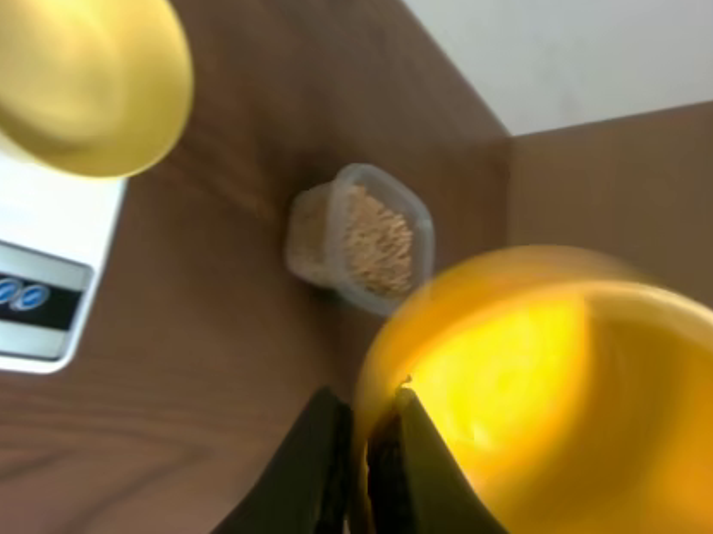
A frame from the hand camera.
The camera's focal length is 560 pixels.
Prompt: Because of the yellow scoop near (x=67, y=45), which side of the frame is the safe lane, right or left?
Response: Right.

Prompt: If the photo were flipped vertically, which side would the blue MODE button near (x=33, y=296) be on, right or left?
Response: Left.

